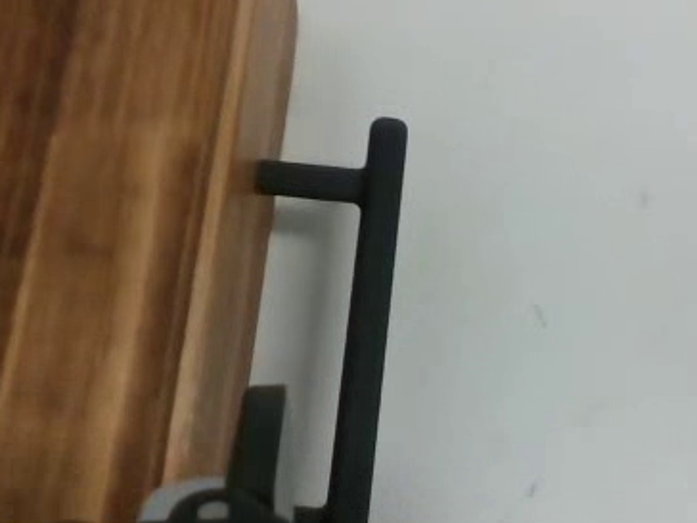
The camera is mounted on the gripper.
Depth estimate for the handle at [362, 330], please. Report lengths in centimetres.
approximately 41.6 cm

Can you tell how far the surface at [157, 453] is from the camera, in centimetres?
approximately 33.6 cm

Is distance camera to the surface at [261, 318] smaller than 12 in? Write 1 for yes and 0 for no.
0

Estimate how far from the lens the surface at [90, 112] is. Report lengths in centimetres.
approximately 37.5 cm

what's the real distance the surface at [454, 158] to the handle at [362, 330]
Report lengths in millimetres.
approximately 119 mm

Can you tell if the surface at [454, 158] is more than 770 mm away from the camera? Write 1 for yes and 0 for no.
0

